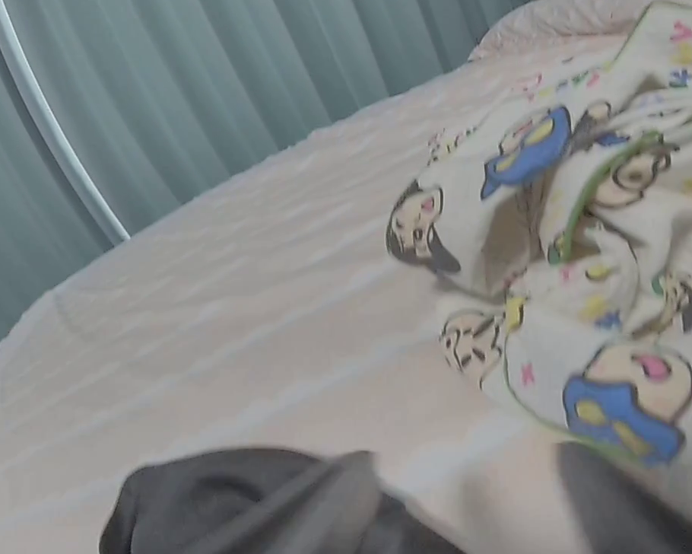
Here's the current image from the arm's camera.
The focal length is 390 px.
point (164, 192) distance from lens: 53 in
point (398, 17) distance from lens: 45 in
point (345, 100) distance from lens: 49 in
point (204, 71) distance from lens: 46 in
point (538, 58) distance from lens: 23 in
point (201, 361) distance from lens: 12 in
